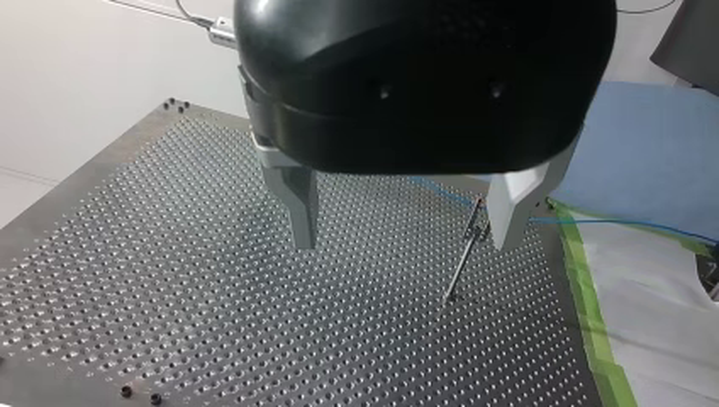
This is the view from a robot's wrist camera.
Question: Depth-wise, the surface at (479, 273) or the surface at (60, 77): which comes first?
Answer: the surface at (479, 273)

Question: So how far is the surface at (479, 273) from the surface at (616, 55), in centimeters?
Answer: 104.5 cm

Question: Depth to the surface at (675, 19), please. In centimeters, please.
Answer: 140.4 cm

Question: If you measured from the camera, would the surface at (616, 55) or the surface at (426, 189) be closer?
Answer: the surface at (426, 189)

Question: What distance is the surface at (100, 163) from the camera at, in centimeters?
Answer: 81.2 cm

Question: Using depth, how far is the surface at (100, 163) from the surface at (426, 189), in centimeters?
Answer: 56.4 cm

